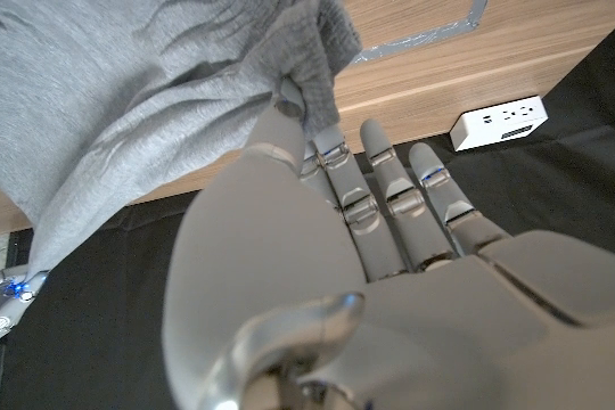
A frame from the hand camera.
Measure the width of the white power strip from the image. (Unit: millimetres) No need to be exact. Say it as you would aloud. Sixty-seven millimetres.
